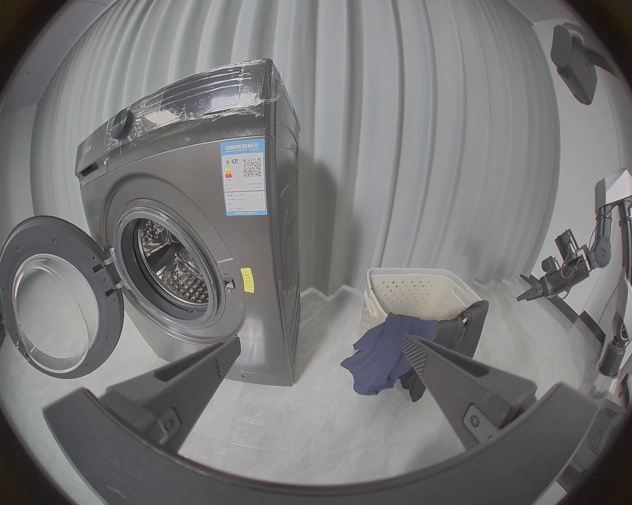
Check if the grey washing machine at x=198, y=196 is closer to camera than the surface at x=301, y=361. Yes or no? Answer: yes
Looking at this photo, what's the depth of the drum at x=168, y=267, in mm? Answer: 558 mm
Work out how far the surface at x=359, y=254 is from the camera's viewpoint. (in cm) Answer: 93.5 cm
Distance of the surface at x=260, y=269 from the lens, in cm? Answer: 29.6 cm
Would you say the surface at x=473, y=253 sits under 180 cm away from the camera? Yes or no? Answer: yes
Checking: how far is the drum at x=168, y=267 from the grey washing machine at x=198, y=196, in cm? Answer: 52.6 cm
